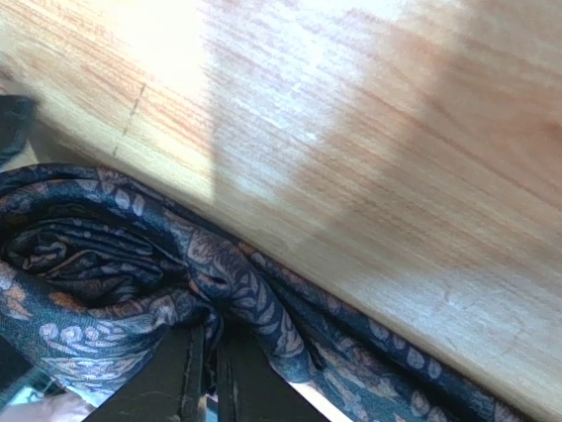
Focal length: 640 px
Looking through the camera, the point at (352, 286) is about 114 mm away.
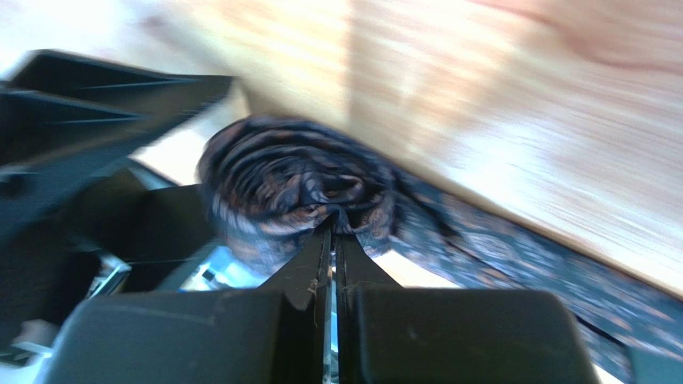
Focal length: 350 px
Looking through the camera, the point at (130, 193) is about 188 mm away.
